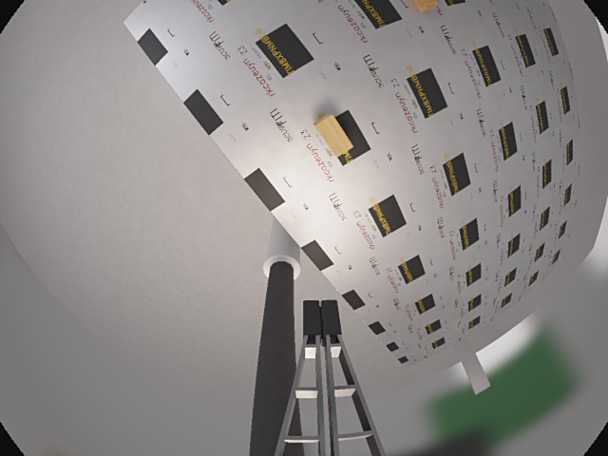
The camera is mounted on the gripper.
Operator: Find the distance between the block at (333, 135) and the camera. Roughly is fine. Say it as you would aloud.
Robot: thirty-five centimetres
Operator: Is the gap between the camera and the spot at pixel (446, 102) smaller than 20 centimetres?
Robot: nope
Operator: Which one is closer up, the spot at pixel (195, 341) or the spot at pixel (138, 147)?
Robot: the spot at pixel (138, 147)
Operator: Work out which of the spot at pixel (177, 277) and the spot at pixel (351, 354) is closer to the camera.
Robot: the spot at pixel (177, 277)
